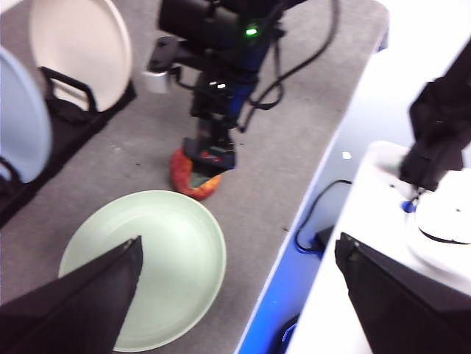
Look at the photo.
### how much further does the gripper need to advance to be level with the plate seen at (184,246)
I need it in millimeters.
Looks like 268 millimeters.

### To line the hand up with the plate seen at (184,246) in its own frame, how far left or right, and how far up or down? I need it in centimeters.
Move 7.5 centimeters to the left and 16.9 centimeters down.

